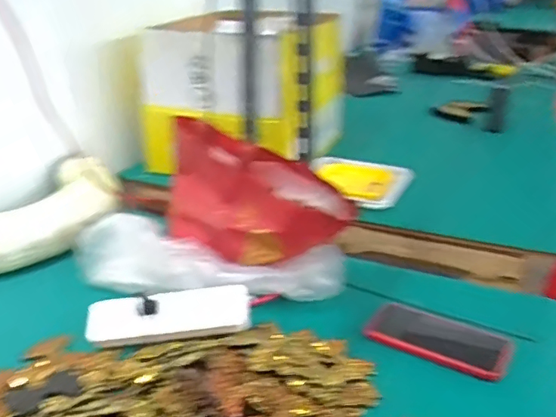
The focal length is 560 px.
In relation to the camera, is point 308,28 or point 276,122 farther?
point 276,122

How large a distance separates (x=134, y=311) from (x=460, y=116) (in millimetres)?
1176

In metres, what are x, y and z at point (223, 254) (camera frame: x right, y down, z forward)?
(-0.077, 0.065, 0.792)

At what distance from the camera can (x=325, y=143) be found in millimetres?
1598

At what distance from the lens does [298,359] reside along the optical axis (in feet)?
2.049

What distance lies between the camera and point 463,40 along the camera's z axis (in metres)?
2.101

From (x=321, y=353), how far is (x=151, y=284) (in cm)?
25.3

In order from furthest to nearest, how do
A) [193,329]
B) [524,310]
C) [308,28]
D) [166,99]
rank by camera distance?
[166,99] > [308,28] > [524,310] > [193,329]

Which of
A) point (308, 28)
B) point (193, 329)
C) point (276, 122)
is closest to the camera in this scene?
point (193, 329)

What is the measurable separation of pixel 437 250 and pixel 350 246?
0.160 metres

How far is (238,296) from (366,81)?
1.470 m

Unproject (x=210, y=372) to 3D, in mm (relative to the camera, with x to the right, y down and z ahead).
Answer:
(-72, 173, 588)

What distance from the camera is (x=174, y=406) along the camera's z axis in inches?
22.24

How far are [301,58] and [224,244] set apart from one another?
362 millimetres

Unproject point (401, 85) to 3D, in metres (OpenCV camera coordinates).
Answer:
(0.412, -0.409, 1.851)

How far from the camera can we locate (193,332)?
0.665 metres

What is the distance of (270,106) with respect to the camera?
104.2 cm

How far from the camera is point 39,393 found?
58.5 centimetres

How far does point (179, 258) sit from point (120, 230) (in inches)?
4.00

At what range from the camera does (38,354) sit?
683mm

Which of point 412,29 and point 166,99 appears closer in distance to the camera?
point 166,99

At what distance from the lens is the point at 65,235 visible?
0.882 m

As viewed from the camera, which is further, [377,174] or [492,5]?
[492,5]
